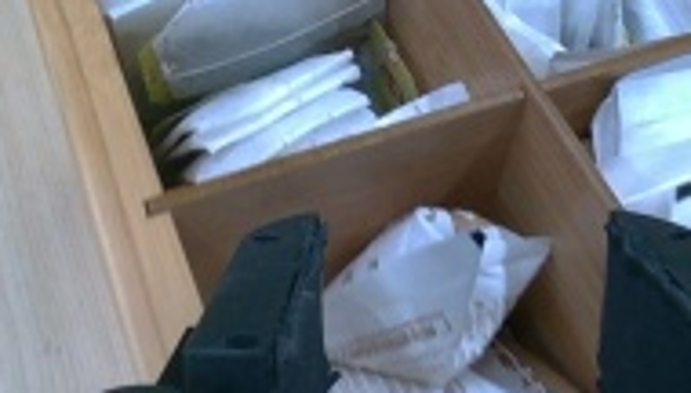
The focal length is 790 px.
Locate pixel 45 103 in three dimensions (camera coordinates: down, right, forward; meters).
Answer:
(-0.027, -0.088, 0.239)

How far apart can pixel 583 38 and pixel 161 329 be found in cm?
12.3

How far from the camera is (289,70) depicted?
0.179m

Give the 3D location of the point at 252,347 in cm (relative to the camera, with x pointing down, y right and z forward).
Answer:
(1.4, -0.8, 7.1)

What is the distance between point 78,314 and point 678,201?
14.4 centimetres

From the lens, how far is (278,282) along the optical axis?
8.3 centimetres

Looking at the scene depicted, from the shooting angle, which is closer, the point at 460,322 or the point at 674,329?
the point at 674,329

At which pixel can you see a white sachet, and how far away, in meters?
(430,289), 0.137 meters

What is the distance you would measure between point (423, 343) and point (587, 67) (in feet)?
0.200

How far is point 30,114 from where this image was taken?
23.6 centimetres

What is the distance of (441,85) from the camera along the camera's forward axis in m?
0.177

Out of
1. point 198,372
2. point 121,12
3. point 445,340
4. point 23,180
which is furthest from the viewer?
point 23,180

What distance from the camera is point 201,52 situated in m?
0.177

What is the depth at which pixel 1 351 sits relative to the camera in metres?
0.196

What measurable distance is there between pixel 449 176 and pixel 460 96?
20mm

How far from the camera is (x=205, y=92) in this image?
0.189 meters

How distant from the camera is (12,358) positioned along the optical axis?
196 millimetres

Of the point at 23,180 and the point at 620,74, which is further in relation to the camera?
the point at 23,180
